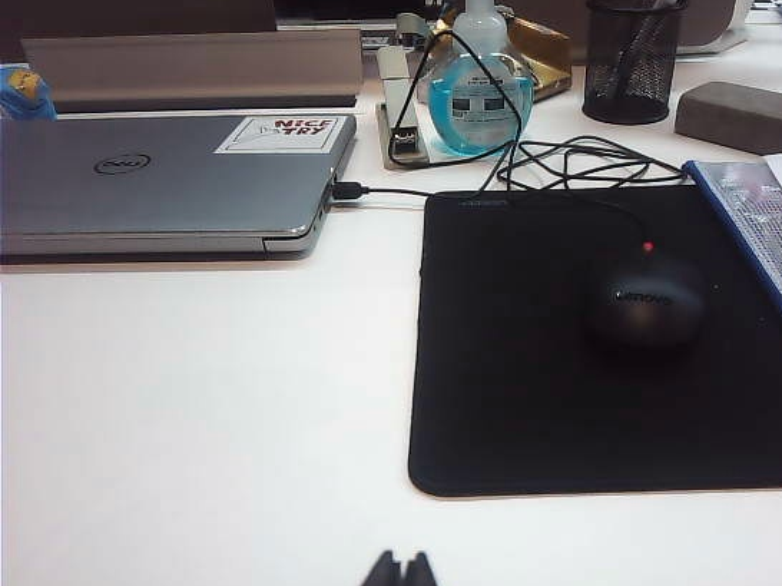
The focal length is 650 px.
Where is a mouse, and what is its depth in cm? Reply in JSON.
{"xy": [645, 293], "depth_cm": 32.3}
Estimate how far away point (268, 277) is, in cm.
40.2
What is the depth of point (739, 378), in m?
0.31
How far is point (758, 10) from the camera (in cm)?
102.6
